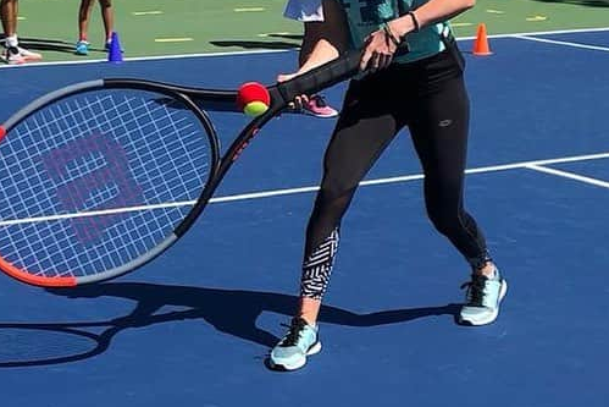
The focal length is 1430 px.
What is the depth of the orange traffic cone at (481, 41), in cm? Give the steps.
Edges: (479, 23), (486, 56)
Actual size ≈ 31.1 cm
Size in pixels = √((486 - 479)² + (56 - 23)²) = 34 px
Distance from the camera = focal length · actual size / size in pixels = 1430 · 31.1 / 34 = 1308.0 cm
